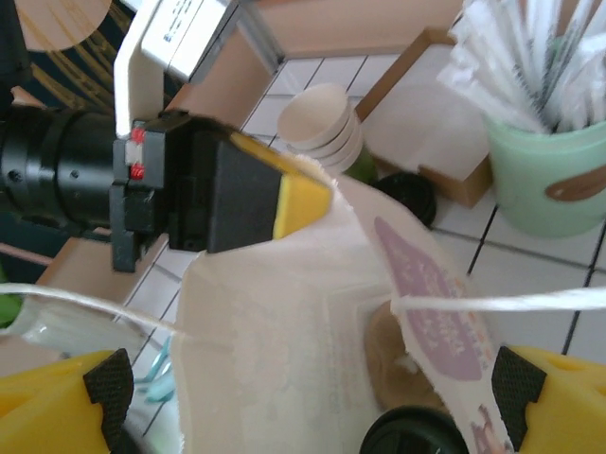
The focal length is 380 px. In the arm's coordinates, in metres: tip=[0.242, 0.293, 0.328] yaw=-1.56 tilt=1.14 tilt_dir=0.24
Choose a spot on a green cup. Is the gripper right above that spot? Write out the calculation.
Green cup: at (550, 177)
Where the gripper would land: (450, 441)
Gap right in the picture ≈ 0.119 m
Gap up in the picture ≈ 0.184 m
Picture right, in the arm's axes = (cos(yaw), sin(yaw)) = (cos(-1.56), sin(-1.56)) = (0.011, -1.000)
Picture up, in the arm's axes = (-sin(yaw), cos(yaw)) = (1.000, 0.011)
Move = gap right × picture right + gap up × picture up = 0.119 × (0.011, -1.000) + 0.184 × (1.000, 0.011) = (0.185, -0.117) m
Target = tip + move = (0.242, 0.293) + (0.185, -0.117) = (0.427, 0.176) m
Length of the move = √(0.185² + (-0.117)²) = 0.219 m
Lined up (within 0.02 m)? 0.219 ≥ 0.02, so no
